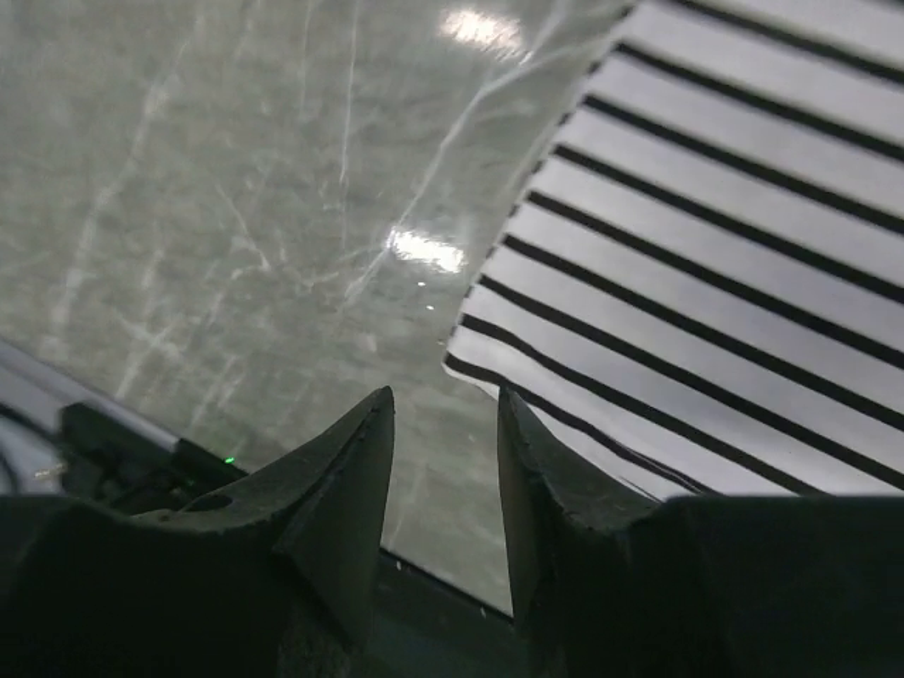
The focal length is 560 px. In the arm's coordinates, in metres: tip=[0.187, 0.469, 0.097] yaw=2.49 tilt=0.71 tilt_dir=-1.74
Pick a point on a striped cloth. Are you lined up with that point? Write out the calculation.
Striped cloth: pixel (685, 295)
Spot straight below the gripper: (529, 333)
Offset right in the picture ≈ 0.057 m
Offset up in the picture ≈ 0.019 m
Picture right, in the arm's axes = (cos(yaw), sin(yaw)) = (cos(2.49), sin(2.49)) = (-0.795, 0.606)
Picture up, in the arm's axes = (-sin(yaw), cos(yaw)) = (-0.606, -0.795)
Move = offset right × picture right + offset up × picture up = 0.057 × (-0.795, 0.606) + 0.019 × (-0.606, -0.795) = (-0.057, 0.019) m
New position = tip + move = (0.187, 0.469) + (-0.057, 0.019) = (0.130, 0.488) m
Length of the move = √((-0.057)² + 0.019²) = 0.060 m
Lined up (within 0.02 m)? 0.060 ≥ 0.02, so no
